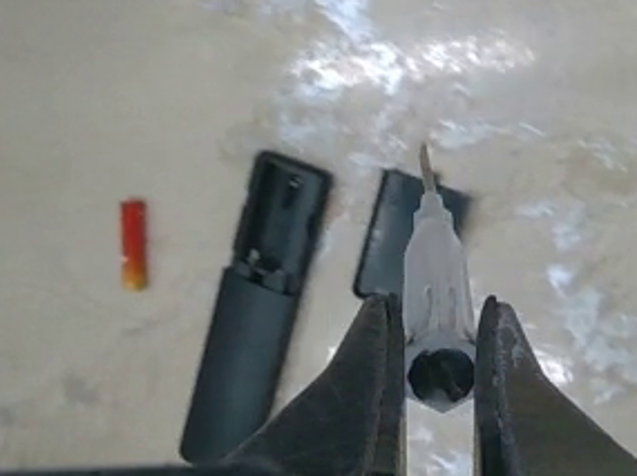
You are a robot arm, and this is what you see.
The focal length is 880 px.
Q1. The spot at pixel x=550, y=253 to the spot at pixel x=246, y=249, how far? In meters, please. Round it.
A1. 0.14 m

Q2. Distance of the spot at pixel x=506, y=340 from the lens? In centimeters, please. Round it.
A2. 12 cm

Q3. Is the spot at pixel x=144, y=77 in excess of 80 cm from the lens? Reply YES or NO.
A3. NO

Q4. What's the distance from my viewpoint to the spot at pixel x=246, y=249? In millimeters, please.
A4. 398 mm

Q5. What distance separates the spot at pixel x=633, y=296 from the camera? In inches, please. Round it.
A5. 13 in

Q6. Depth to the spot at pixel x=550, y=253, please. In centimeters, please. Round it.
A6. 34 cm

